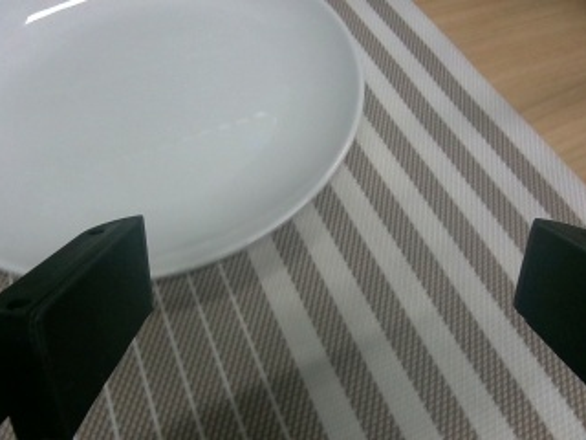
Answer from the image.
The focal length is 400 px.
Input: Which is further off, the plate at (129, 118) or the point at (348, 354)?
Output: plate at (129, 118)
Input: Which is further off, the point at (473, 292) or the point at (118, 109)?
Output: point at (118, 109)
Input: Which is further off, the point at (182, 32) or the point at (270, 325)?
Output: point at (182, 32)
Input: Give me the depth of the point at (436, 387). Use inches. A rough figure will do. Leave out the unit.
Output: 5
Input: What's the depth to the point at (200, 233) (inches)? A rough figure will do. Leave out the unit.
Output: 6
Input: Measure how far the point at (200, 233) and the plate at (129, 118) are from each other. Use inches. A rough figure will do. Leave out the unit.
Output: 3
